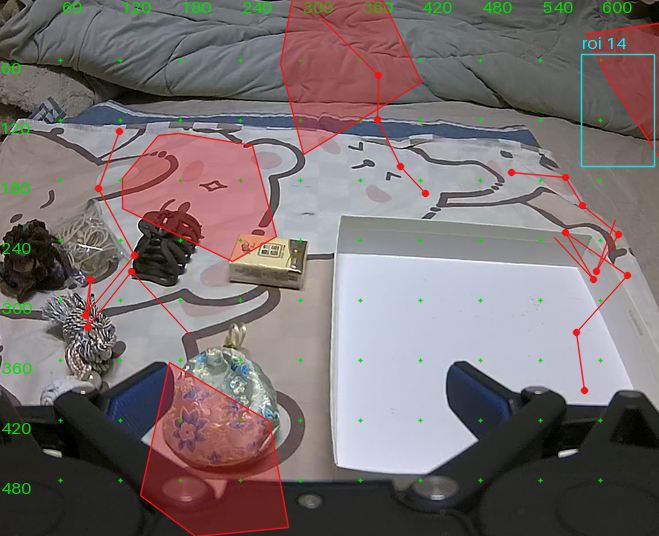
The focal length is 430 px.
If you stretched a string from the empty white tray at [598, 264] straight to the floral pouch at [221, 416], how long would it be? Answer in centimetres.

43.6 cm

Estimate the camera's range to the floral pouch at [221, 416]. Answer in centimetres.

28.9 cm

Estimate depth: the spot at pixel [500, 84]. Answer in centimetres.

82.5 cm

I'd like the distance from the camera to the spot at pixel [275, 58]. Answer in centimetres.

77.2 cm

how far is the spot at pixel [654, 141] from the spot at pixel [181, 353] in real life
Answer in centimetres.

117.4 cm

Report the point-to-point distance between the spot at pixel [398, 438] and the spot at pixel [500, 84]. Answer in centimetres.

80.3 cm

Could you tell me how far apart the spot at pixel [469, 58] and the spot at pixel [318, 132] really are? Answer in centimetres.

43.0 cm

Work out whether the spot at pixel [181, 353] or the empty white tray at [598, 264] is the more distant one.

the empty white tray at [598, 264]

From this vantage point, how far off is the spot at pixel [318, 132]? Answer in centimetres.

65.2 cm

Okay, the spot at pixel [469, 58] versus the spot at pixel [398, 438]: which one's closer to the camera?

the spot at pixel [398, 438]

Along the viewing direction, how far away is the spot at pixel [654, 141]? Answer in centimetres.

84.8 cm

